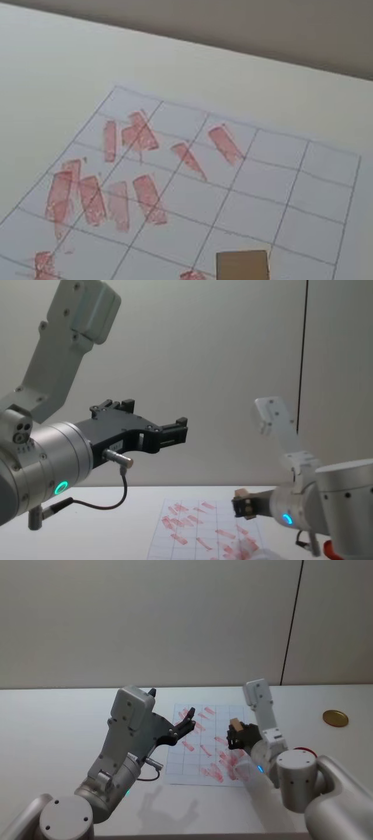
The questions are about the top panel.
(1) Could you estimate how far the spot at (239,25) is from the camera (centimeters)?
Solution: 43.5 centimeters
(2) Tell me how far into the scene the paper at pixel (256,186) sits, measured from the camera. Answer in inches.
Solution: 13.0 inches
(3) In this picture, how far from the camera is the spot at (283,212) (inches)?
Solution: 12.4 inches
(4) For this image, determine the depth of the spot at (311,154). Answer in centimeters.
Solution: 34.7 centimeters
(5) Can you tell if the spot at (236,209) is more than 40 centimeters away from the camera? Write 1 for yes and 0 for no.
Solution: 0
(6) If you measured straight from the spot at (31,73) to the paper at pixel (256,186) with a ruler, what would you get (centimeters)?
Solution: 20.8 centimeters
